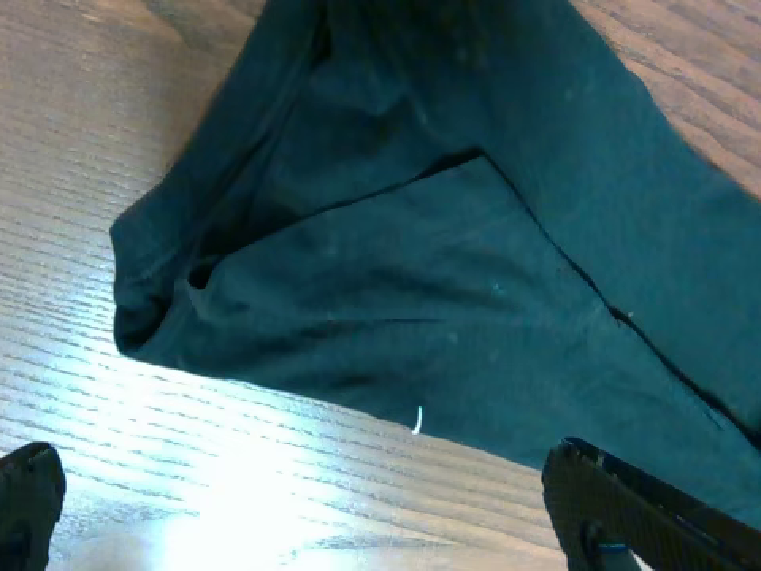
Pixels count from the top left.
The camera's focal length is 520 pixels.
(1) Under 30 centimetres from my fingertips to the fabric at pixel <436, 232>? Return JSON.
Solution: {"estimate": true}
